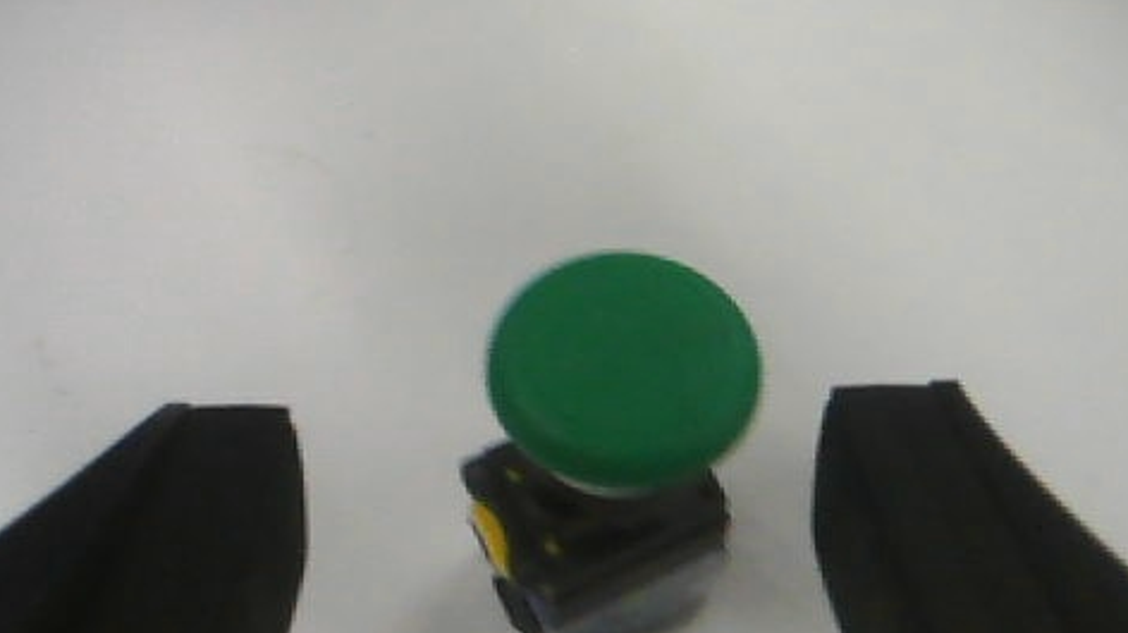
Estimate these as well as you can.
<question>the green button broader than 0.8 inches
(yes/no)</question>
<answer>Yes.</answer>
